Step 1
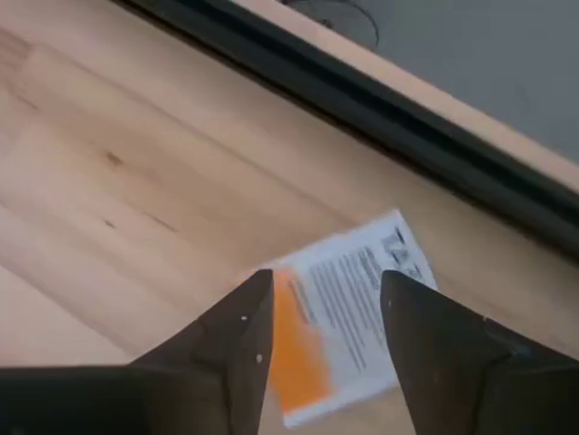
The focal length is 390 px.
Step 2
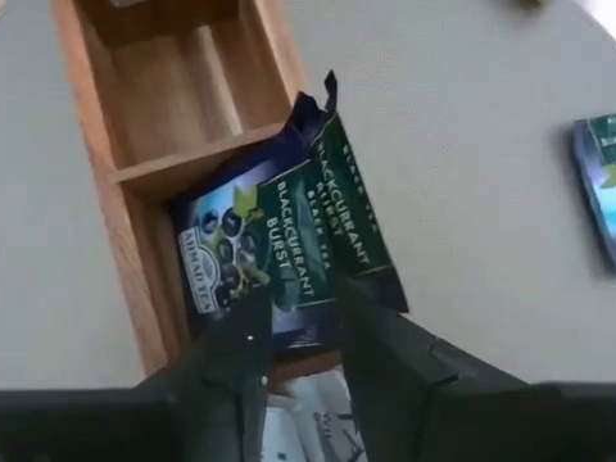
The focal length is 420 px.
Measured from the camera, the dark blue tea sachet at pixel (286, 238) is 12.8 centimetres away.
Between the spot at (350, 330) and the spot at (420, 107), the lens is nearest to the spot at (350, 330).
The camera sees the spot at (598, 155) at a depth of 20.6 centimetres.
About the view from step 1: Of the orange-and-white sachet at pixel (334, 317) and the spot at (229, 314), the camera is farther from the orange-and-white sachet at pixel (334, 317).
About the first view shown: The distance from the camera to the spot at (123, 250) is 17.4 centimetres.
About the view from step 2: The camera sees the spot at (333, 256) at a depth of 11.8 centimetres.
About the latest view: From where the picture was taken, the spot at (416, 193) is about 19.7 centimetres away.
